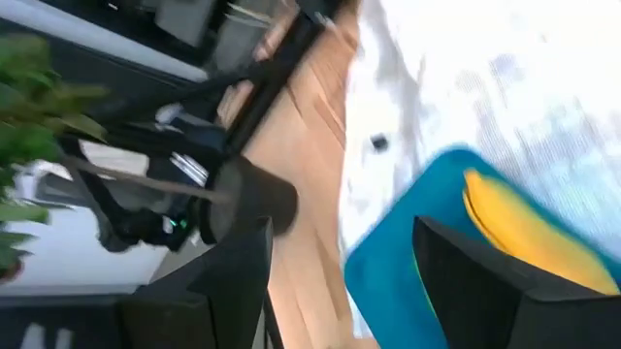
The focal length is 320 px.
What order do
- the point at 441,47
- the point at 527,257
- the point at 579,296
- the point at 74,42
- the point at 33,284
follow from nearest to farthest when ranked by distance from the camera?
the point at 579,296
the point at 527,257
the point at 441,47
the point at 74,42
the point at 33,284

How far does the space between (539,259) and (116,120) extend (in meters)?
0.506

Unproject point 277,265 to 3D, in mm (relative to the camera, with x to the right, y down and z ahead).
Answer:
(-53, 124, 436)

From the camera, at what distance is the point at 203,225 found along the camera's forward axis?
1.389 ft

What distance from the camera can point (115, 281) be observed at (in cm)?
324.4

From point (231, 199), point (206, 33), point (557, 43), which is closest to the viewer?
point (557, 43)

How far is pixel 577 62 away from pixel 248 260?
0.774ft

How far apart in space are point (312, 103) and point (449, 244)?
0.399m

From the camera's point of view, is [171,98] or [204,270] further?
[171,98]

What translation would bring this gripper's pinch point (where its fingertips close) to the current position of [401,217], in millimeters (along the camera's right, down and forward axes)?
(50, 11, 115)

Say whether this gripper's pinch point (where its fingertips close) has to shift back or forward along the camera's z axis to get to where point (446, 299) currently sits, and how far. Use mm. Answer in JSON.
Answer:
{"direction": "back", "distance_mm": 26}

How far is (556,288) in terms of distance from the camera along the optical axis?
59 mm

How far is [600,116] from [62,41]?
135.97 inches

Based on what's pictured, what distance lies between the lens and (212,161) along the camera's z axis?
1.834 ft

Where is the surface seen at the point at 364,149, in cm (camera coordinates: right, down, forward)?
(5.4, -2.9, 35.5)

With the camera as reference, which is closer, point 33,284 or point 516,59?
point 516,59

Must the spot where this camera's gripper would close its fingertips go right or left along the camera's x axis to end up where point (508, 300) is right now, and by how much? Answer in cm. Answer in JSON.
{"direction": "right", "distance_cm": 2.7}

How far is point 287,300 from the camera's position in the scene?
40.3 cm

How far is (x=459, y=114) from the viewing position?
0.836ft

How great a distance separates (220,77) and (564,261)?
0.468 meters

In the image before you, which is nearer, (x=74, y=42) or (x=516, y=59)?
(x=516, y=59)

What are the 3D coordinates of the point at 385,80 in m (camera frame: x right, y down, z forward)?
(0.077, -0.106, 0.350)

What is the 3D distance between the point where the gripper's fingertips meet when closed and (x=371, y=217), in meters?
0.220

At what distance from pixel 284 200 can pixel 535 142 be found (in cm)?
28.3

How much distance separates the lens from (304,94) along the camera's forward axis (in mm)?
479

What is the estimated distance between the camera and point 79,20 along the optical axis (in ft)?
8.703

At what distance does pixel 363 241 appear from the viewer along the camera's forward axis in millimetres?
229
